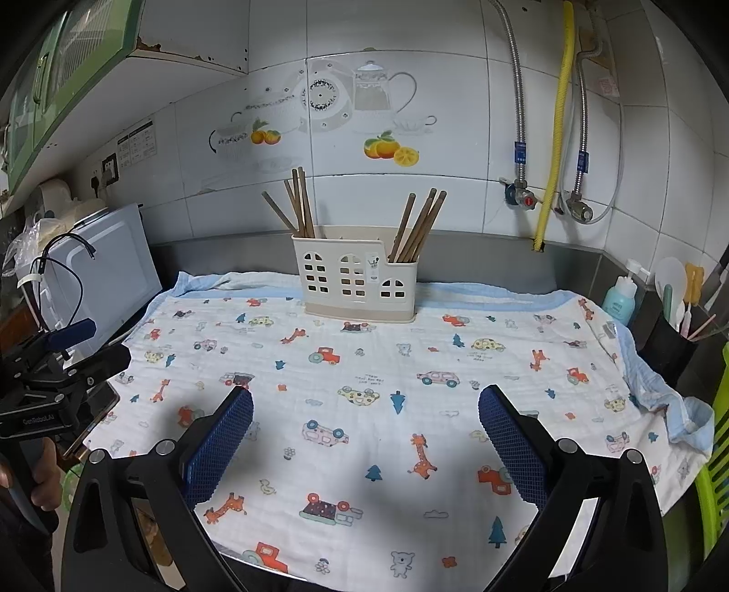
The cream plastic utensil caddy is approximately 18.9 centimetres in width.
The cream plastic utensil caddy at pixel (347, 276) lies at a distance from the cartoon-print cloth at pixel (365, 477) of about 28.9 centimetres.
